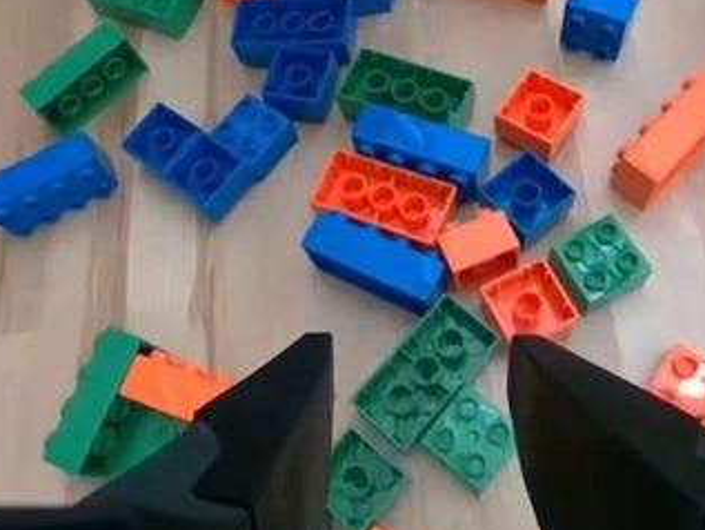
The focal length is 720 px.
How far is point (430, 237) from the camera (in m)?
0.33
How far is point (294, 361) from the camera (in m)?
0.09
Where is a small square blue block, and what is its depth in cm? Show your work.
Position in the image: (523, 188)
Endpoints: (503, 169), (555, 224)
Size in pixels = √((555 − 503)² + (224 − 169)²) = 76 px
Actual size ≈ 3.5 cm
Depth = focal length × actual size / size in pixels = 720 × 3.5 / 76 = 33.2 cm
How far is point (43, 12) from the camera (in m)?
0.45
